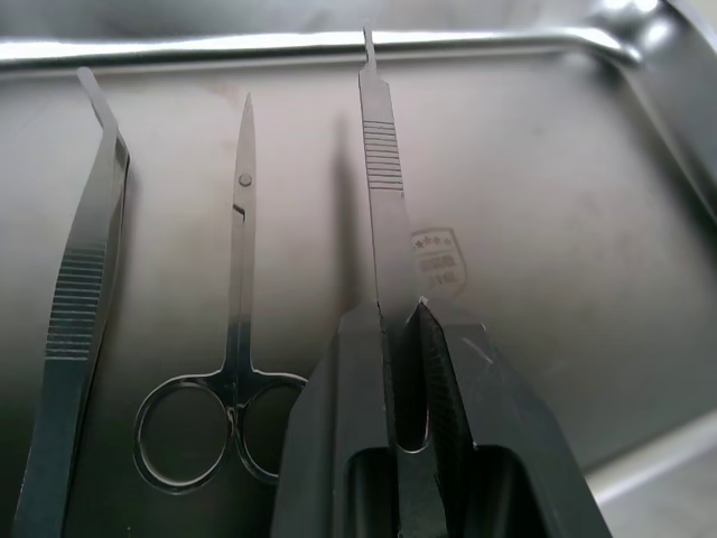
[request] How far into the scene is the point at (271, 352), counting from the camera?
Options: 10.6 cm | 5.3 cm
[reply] 10.6 cm
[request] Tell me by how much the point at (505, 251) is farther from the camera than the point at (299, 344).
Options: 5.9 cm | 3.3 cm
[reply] 3.3 cm
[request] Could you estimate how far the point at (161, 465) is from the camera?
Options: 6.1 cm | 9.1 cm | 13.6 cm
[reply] 9.1 cm
